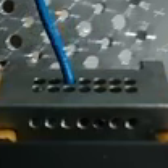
| d(pixel [144, 165], the black connector near [81, 94]) | 4 cm |
| pixel [104, 18] depth value | 27 cm |
| the black connector near [81, 94] depth | 11 cm |
| camera-to-pixel [154, 50] distance | 28 cm |
| pixel [118, 155] distance to camera | 8 cm |
| depth separation pixel [144, 165] to pixel [113, 135] | 3 cm |
